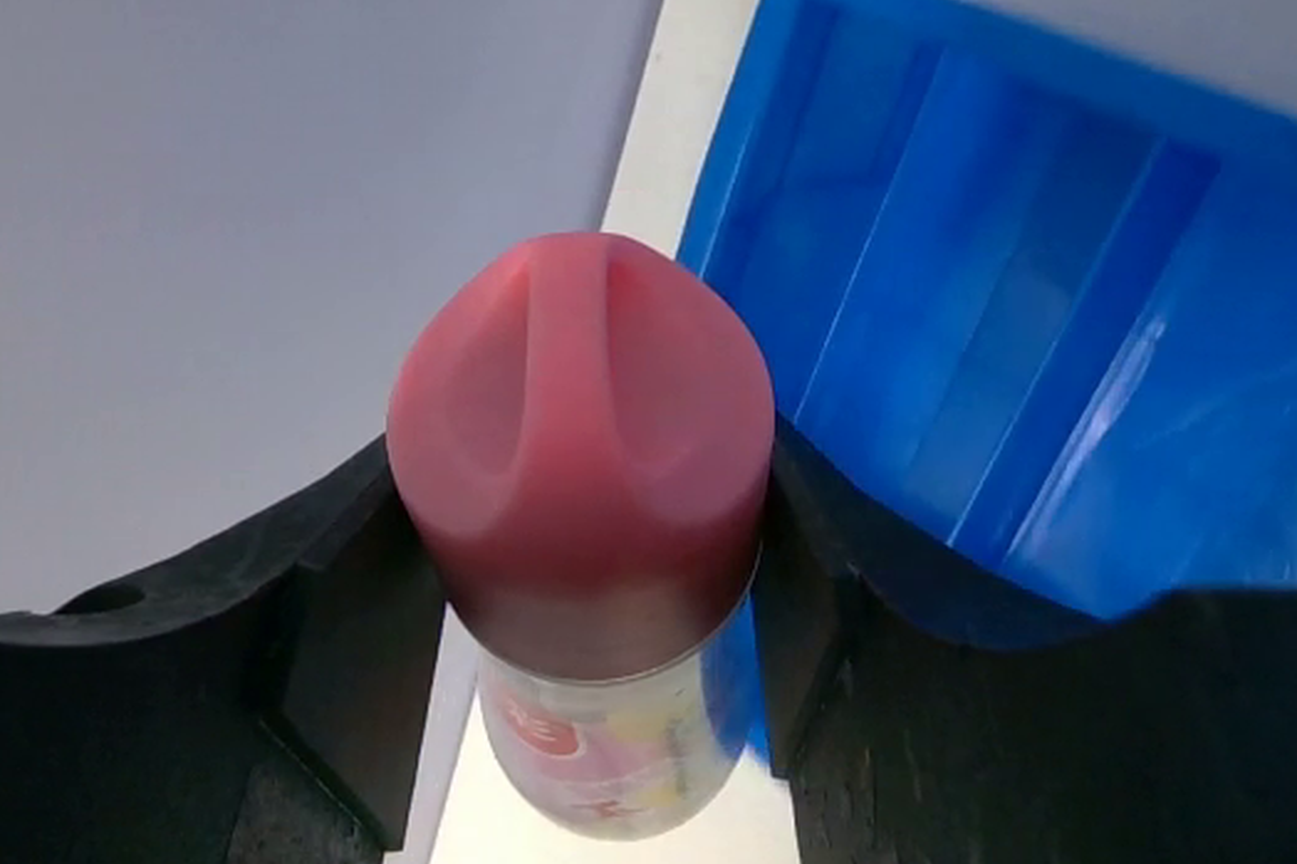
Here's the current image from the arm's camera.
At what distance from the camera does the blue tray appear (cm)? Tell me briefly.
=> Its depth is about 26.7 centimeters.
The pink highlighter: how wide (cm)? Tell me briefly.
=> Something like 3.9 centimeters.
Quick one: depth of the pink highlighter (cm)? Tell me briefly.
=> Its depth is about 10.1 centimeters.
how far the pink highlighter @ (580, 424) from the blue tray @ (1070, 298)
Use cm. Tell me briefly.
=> 20.9 centimeters
